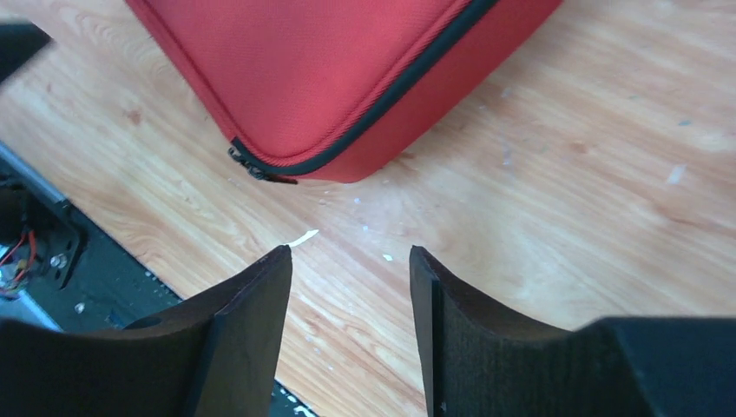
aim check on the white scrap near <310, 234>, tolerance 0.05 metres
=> no
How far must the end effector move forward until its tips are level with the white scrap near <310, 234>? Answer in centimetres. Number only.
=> 9
